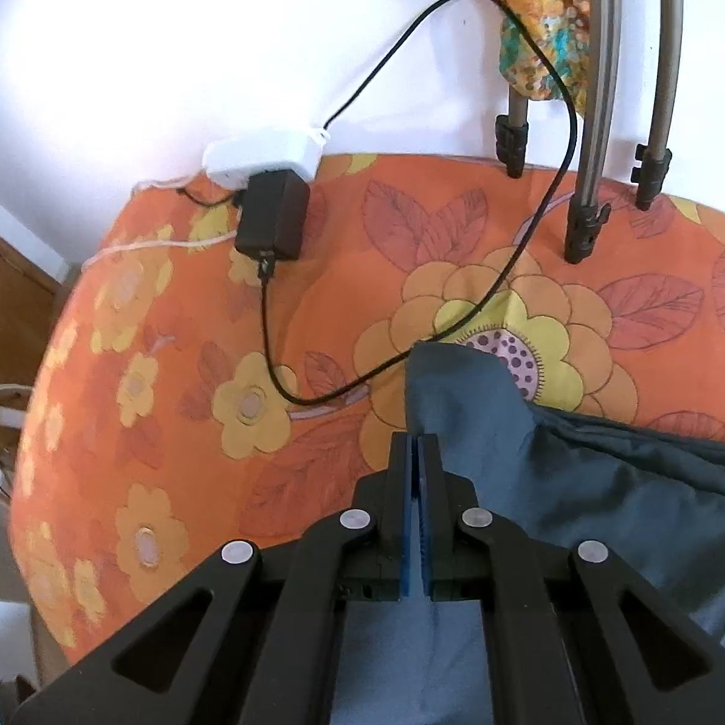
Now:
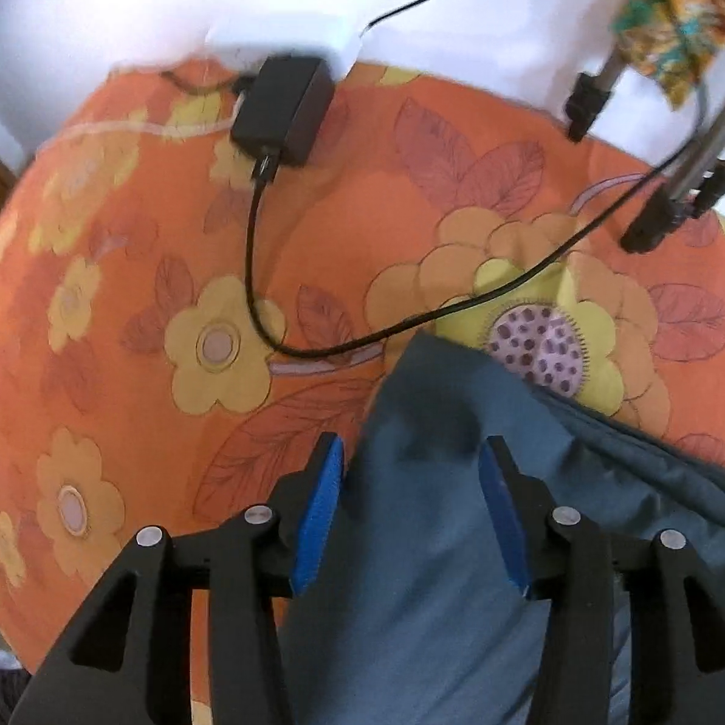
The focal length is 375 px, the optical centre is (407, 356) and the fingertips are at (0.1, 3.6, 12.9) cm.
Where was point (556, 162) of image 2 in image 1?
[499, 201]
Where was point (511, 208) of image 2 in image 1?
[461, 253]
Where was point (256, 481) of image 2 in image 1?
[284, 502]
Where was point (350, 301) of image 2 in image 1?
[342, 358]
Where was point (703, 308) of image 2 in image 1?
[663, 292]
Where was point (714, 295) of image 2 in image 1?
[674, 276]
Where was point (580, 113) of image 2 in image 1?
[506, 154]
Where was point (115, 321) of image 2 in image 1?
[173, 398]
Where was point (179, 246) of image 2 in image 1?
[213, 335]
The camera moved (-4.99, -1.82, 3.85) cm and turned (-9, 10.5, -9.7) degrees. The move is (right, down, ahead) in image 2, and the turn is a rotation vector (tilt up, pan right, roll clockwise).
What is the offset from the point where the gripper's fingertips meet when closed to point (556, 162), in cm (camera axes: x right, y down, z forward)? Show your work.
In image 1: (499, 201)
Lens distortion: too large to triangulate
Estimated depth ≈ 19.2 cm
Right of the camera ≈ 9.0 cm
Down from the camera ≈ -11.8 cm
Offset = (right, down, depth) - fingertips = (9.0, -11.8, 19.2) - (0.1, 3.6, 12.9) = (8.9, -15.4, 6.3) cm
Between the fingers? no
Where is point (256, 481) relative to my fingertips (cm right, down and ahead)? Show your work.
In image 1: (284, 502)
Lens distortion: large, but it has little effect on this depth
With the camera's turn undone = (284, 502) rotated by (9, -10.5, 9.7) degrees = (190, 418)
Parallax in x = 190 - 256 = -66 px
Pixels from centre = 190 - 407 = -217 px
Depth = (focal length · move right - pixels from centre · move ahead) / parallax = (375 · (-4.99) - (-217) · 3.85) / (-66) = (-1871.25 - (-835.45)) / (-66) = -1035.8 / (-66) = 15.7 cm
Right of the camera ≈ -7.1 cm
Down from the camera ≈ 5.8 cm
Offset = (right, down, depth) - fingertips = (-7.1, 5.8, 15.7) - (0.1, 3.6, 12.9) = (-7.2, 2.2, 2.8) cm
Between the fingers? no
